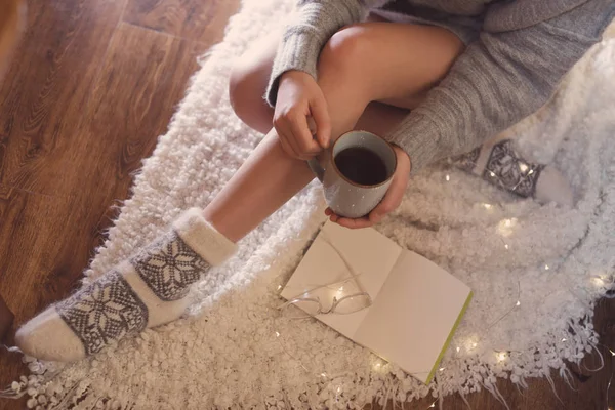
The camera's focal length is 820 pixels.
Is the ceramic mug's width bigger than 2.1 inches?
Yes.

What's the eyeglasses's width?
5.1 inches.

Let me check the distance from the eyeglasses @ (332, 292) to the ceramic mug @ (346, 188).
12.5 inches.

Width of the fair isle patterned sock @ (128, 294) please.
3.8 inches.

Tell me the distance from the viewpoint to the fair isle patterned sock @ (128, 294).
46.2 inches.

